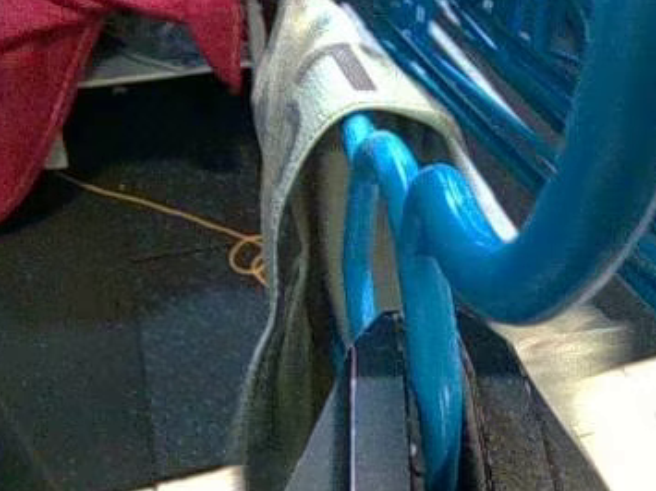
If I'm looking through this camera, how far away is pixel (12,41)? 1149mm.
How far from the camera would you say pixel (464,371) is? 81mm.
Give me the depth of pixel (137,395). 1090mm.
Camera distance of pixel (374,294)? 138mm.
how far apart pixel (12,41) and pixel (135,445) 631mm.
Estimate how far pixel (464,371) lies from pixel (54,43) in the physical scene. 1214mm.
